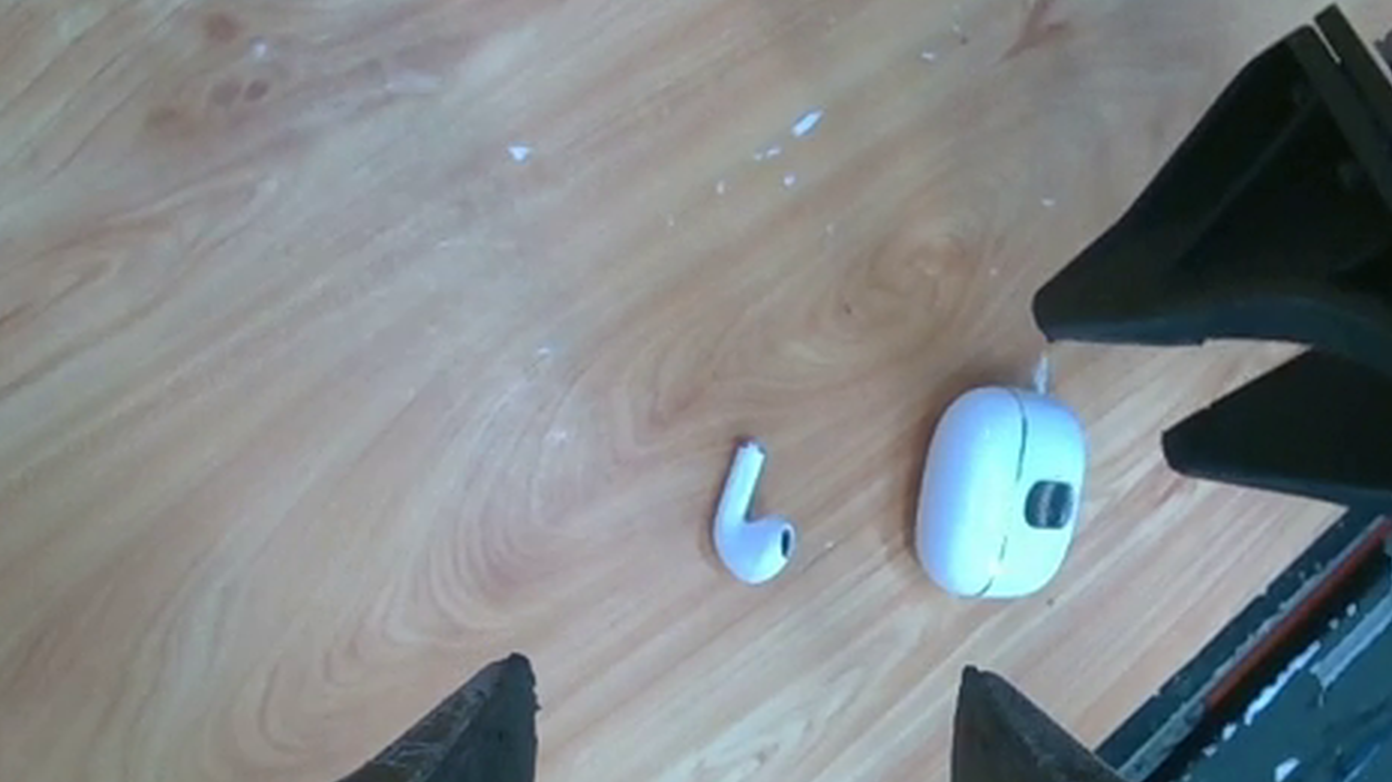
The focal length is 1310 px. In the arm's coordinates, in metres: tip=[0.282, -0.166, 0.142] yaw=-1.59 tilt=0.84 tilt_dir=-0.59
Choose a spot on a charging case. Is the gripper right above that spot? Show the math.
Charging case: at (999, 497)
Spot straight below the gripper: (393, 499)
Gap right in the picture ~ 0.144 m
Gap up in the picture ~ -0.007 m
Picture right, in the arm's axes = (cos(yaw), sin(yaw)) = (cos(-1.59), sin(-1.59)) = (-0.019, -1.000)
Picture up, in the arm's axes = (-sin(yaw), cos(yaw)) = (1.000, -0.019)
Move = gap right * picture right + gap up * picture up = 0.144 * (-0.019, -1.000) + (-0.007) * (1.000, -0.019) = (-0.010, -0.144) m
Goal = tip + move = (0.282, -0.166) + (-0.010, -0.144) = (0.272, -0.310) m
Distance to move = sqrt((-0.010)**2 + (-0.144)**2) = 0.144 m
Lined up (within 0.02 m)? 0.144 >= 0.02, so no
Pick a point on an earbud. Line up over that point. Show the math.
Earbud: at (753, 542)
Spot straight below the gripper: (393, 499)
Gap right in the picture ~ 0.080 m
Gap up in the picture ~ -0.014 m
Picture right, in the arm's axes = (cos(yaw), sin(yaw)) = (cos(-1.59), sin(-1.59)) = (-0.019, -1.000)
Picture up, in the arm's axes = (-sin(yaw), cos(yaw)) = (1.000, -0.019)
Move = gap right * picture right + gap up * picture up = 0.080 * (-0.019, -1.000) + (-0.014) * (1.000, -0.019) = (-0.016, -0.080) m
Goal = tip + move = (0.282, -0.166) + (-0.016, -0.080) = (0.266, -0.246) m
Distance to move = sqrt((-0.016)**2 + (-0.080)**2) = 0.082 m
Already lined up (within 0.02 m)? 0.082 >= 0.02, so no
